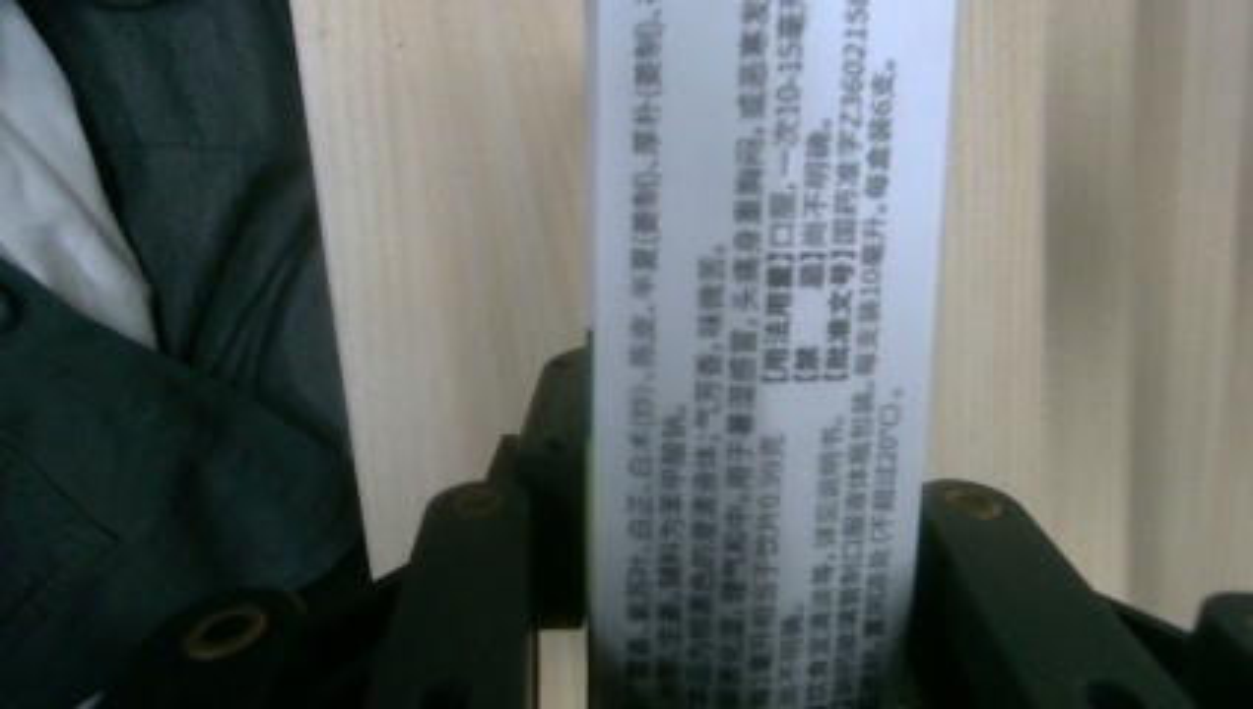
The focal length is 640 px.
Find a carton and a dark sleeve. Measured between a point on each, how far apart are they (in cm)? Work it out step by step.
Carton: pixel (760, 341), depth ~ 5.9 cm
Dark sleeve: pixel (164, 444), depth ~ 21.0 cm
Difference across the image ~ 16.7 cm
Depth difference = 21.0 - 5.9 = 15.1 cm
Distance = sqrt(difference across the image**2 + depth difference**2) = sqrt(16.7**2 + 15.1**2) = 22.5 cm
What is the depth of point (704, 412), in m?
0.06
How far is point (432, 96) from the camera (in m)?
0.13
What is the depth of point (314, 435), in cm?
23.7
